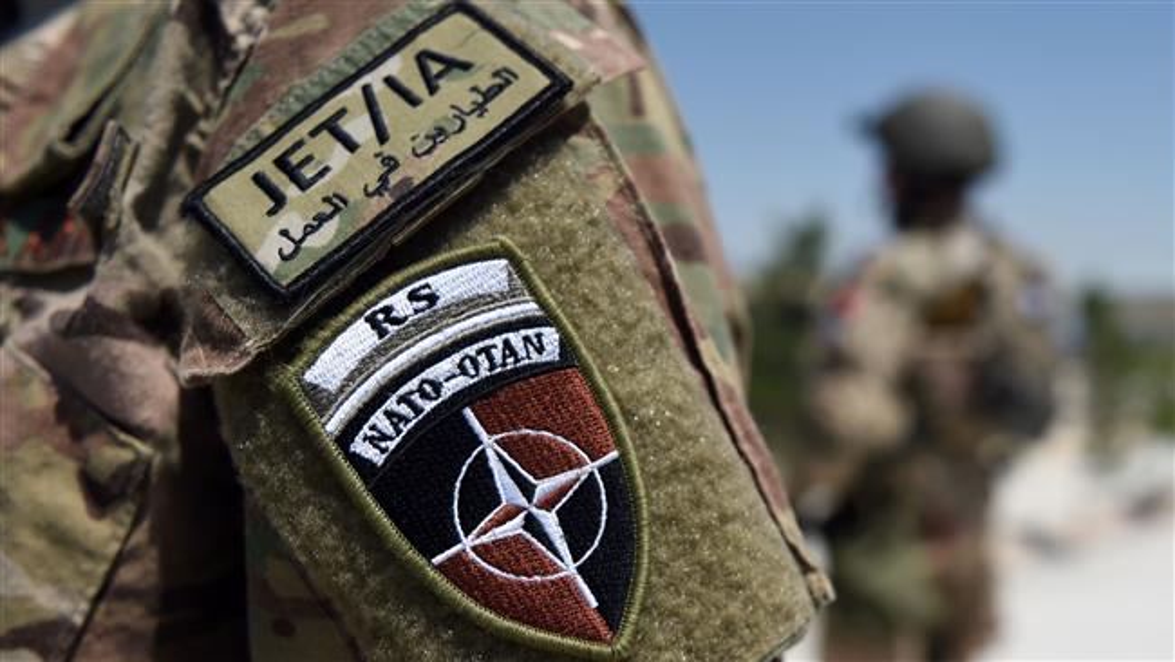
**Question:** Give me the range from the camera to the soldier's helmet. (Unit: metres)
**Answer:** 4.21 m.

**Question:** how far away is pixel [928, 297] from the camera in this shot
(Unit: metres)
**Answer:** 3.92 m.

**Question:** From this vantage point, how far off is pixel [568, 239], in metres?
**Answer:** 1.80 m.

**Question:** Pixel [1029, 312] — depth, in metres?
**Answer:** 3.88 m.

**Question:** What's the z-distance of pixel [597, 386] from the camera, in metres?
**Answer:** 1.79 m.

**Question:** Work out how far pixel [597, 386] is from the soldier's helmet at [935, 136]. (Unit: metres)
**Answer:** 2.55 m.

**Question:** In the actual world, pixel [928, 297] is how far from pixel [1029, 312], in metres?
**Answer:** 0.18 m.

